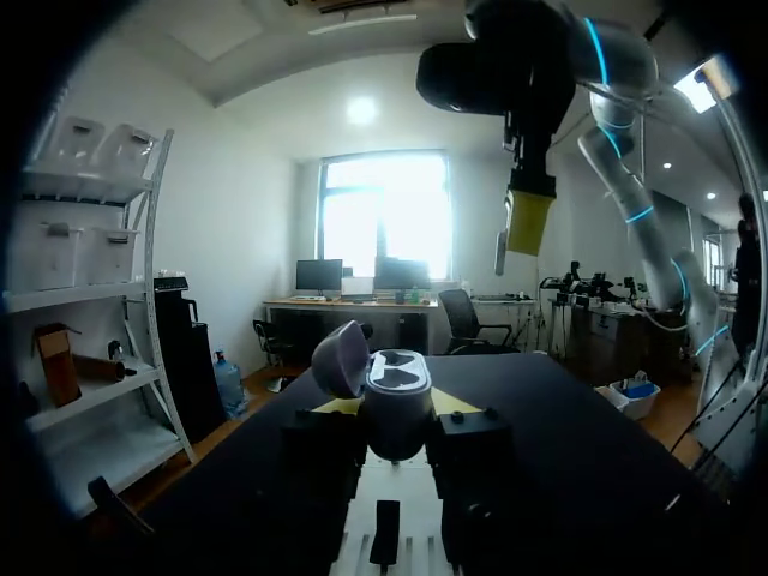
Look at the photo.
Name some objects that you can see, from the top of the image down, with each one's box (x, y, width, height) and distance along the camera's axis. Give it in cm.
black computer monitor: [374, 257, 57, 33], 246.8 cm
black computer monitor: [296, 259, 46, 31], 263.8 cm
black office chair: [439, 289, 79, 66], 176.9 cm
wooden desk: [264, 298, 175, 56], 223.1 cm
black office chair: [252, 319, 43, 73], 188.7 cm
blue water jug: [214, 349, 33, 70], 138.1 cm

